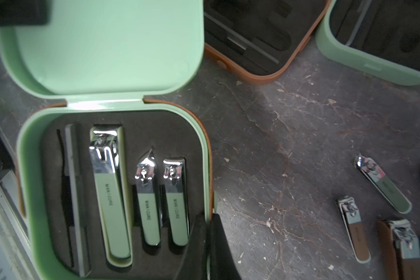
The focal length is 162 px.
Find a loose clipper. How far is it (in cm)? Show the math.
Location: (353, 231)
Opposite edges: (344, 197), (367, 262)
Size in pixels = √((367 − 344)² + (262 − 197)²) = 69 px
Physical size ≈ 5.9 cm
Distance = focal length × physical size ÷ size in pixels = 162 × 5.9 ÷ 69 = 13.9 cm
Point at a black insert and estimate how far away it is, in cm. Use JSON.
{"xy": [181, 135], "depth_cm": 9.2}
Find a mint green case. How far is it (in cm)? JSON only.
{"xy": [111, 58], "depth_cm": 8.7}
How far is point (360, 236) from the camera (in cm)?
14.3
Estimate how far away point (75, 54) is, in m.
0.086
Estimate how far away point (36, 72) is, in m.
0.086
